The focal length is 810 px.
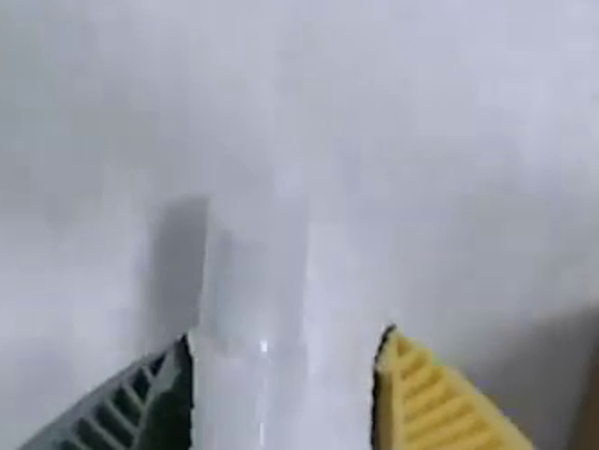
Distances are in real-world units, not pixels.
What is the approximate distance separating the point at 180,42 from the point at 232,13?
0.45 inches

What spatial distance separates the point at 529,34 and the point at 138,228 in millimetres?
86

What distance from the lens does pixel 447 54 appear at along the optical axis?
0.531ft

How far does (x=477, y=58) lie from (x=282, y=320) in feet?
0.214

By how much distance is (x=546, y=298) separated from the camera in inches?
6.80

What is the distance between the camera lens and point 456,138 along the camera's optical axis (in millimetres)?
165

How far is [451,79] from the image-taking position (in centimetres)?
16.3

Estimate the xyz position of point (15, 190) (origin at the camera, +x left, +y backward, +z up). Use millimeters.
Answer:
(56, -158, 7)

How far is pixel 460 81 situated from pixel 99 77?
71mm

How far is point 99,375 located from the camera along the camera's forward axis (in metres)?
0.167

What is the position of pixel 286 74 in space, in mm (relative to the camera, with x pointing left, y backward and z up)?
(3, -159, 30)

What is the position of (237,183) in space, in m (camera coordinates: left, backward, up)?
(0.012, -0.162, 0.008)

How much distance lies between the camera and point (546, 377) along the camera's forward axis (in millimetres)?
176

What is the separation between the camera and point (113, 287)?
6.43 inches

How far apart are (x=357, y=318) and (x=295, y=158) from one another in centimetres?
3.6

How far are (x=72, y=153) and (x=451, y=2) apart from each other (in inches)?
3.14

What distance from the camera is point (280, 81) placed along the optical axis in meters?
0.159

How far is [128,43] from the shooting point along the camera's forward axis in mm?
155
